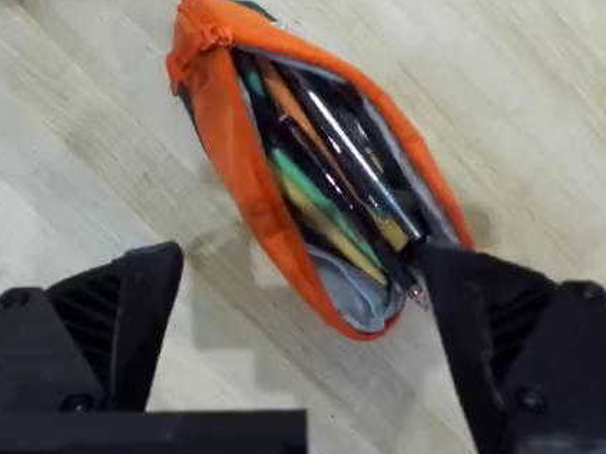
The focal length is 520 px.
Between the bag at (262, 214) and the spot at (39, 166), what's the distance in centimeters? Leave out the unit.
17.5
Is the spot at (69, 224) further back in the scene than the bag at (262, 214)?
Yes
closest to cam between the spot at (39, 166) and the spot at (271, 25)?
spot at (271, 25)
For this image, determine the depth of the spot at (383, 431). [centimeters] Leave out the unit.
37.0
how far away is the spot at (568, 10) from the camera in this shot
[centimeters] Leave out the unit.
36.9
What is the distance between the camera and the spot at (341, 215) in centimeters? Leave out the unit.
33.4
